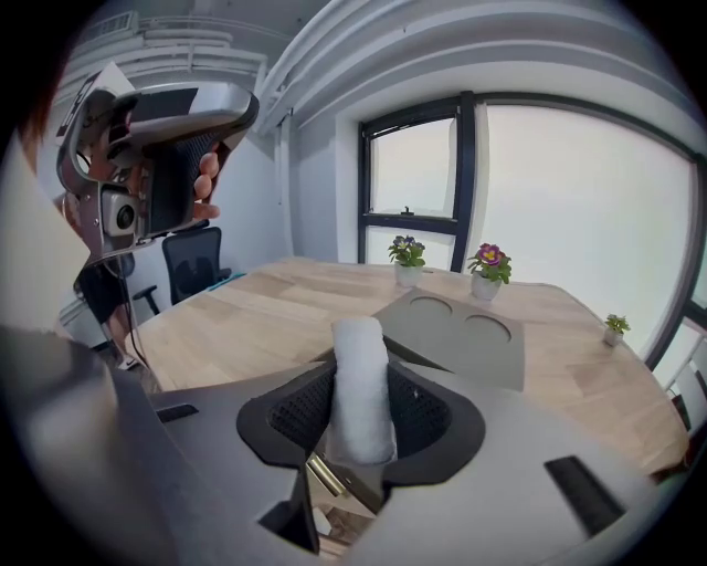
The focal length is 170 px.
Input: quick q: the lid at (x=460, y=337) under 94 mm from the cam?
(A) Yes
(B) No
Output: B
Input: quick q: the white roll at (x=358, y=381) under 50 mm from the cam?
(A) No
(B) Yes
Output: A
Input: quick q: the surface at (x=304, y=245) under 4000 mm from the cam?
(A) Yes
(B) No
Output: A
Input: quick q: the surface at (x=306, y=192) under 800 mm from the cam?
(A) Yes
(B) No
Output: B
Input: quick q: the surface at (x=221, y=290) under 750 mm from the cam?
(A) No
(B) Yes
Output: B
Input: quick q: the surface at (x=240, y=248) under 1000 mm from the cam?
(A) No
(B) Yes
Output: A
